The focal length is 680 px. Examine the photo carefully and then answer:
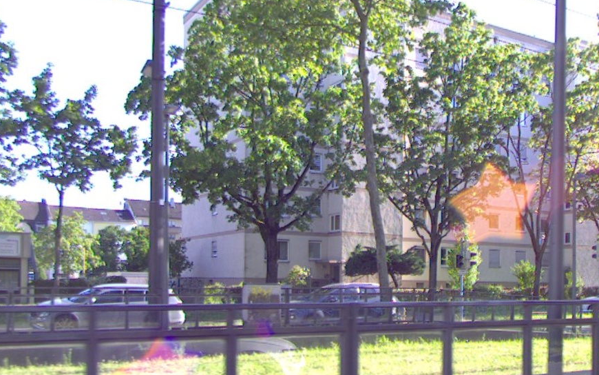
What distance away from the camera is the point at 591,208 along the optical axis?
45.4 meters

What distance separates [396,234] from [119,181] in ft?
63.1

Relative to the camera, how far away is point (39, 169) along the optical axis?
29.5 meters

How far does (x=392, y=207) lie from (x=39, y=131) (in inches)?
960

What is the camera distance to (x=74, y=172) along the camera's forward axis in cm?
2881

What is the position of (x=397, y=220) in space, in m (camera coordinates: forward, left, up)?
(45.38, -6.64, -2.20)

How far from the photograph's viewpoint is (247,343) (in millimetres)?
12635

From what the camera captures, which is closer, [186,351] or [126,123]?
[186,351]

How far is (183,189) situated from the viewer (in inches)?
1189

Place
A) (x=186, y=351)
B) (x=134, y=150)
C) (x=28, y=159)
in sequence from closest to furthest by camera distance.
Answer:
(x=186, y=351), (x=28, y=159), (x=134, y=150)

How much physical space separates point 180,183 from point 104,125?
587cm

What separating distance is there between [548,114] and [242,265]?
37451 mm

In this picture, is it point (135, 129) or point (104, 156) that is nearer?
point (104, 156)

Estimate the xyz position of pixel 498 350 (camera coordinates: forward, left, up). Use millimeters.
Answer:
(11906, -3645, -2851)

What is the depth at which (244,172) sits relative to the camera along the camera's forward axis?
2881 cm

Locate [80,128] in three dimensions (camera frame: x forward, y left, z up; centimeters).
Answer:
(2870, 872, 216)

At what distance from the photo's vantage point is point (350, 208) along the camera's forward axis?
43.8 meters

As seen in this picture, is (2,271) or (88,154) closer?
(88,154)

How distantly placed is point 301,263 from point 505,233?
18390 millimetres

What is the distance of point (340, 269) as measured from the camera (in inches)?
1692

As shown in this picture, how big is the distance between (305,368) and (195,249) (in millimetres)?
40385

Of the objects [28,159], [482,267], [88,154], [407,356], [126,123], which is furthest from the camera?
[482,267]

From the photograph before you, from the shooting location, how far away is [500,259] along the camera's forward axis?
52.0m
